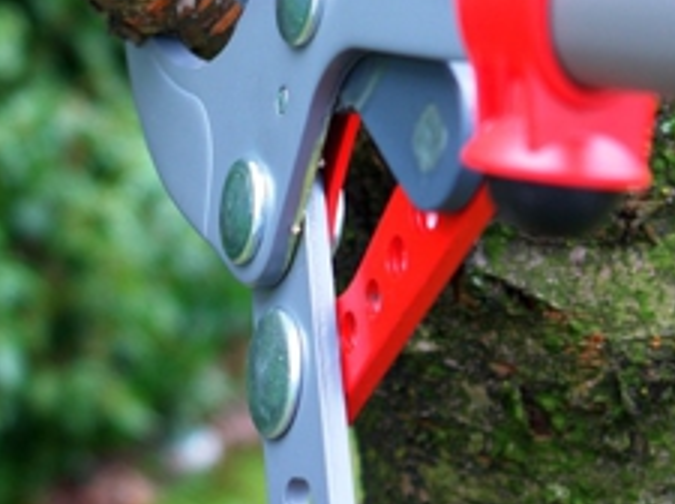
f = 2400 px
**Question:** please estimate depth for the point at (538, 199)
Round it. Answer in a sentence.
**Answer:** It's about 27 centimeters away.

**Question:** What depth does the camera see the point at (166, 109) at? Round it. Tell me briefly.
**Answer:** 38 centimeters from the camera.

**Question:** Find the distance between the pivot bolt at (274, 373) and the camera. Round it. Answer in a sentence.
**Answer:** I'd say 34 centimeters.

**Question:** Is it more than 22 centimeters from the camera to the point at (520, 469)?
**Answer:** Yes.

